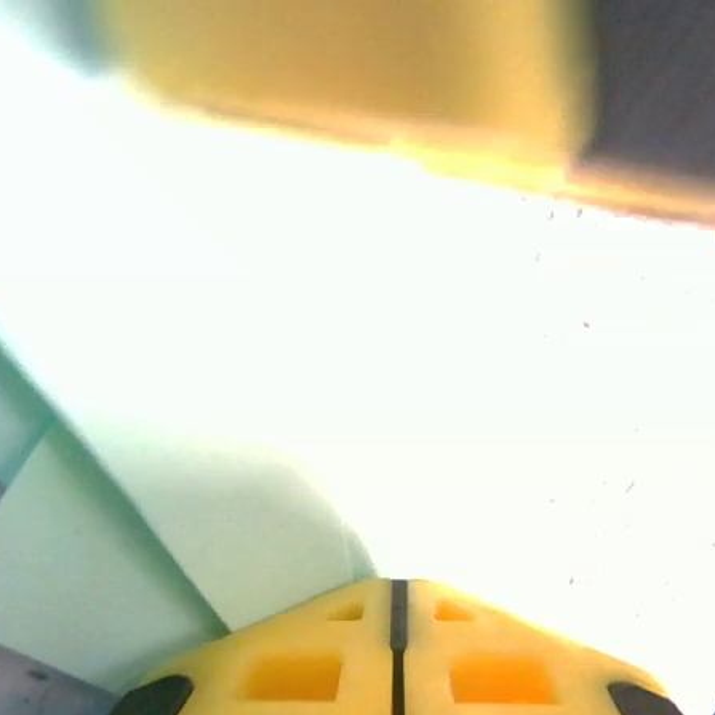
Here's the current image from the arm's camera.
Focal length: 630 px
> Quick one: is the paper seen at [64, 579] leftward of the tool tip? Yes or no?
Yes
